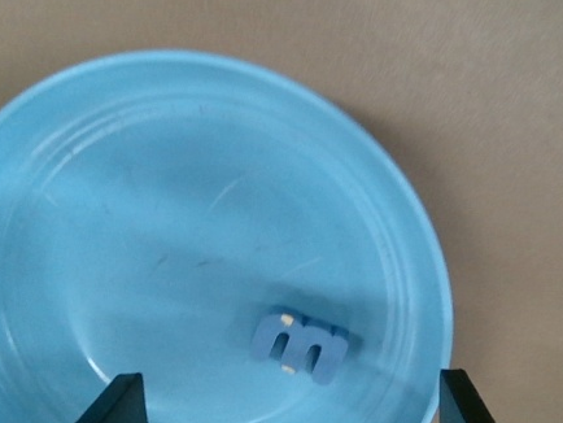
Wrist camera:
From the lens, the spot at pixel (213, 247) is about 20.1 centimetres away.
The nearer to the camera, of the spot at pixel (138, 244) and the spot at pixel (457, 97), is the spot at pixel (457, 97).
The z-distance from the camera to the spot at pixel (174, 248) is 20.4 centimetres.
